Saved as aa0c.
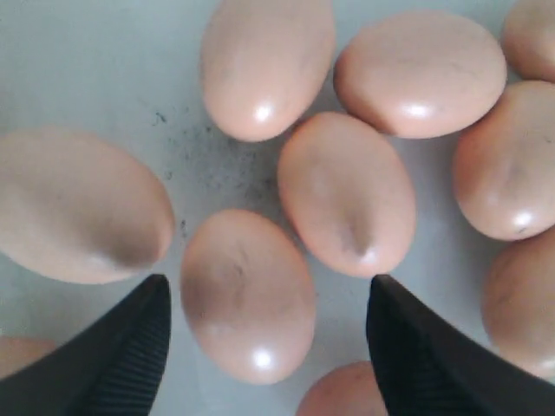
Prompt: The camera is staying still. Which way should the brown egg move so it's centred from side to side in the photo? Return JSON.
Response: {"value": "left"}

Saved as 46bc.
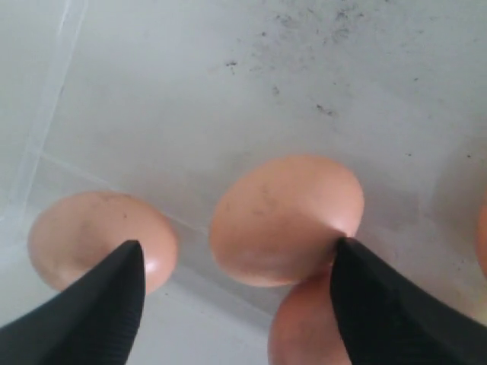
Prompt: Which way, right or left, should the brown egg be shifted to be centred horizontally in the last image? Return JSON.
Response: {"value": "right"}

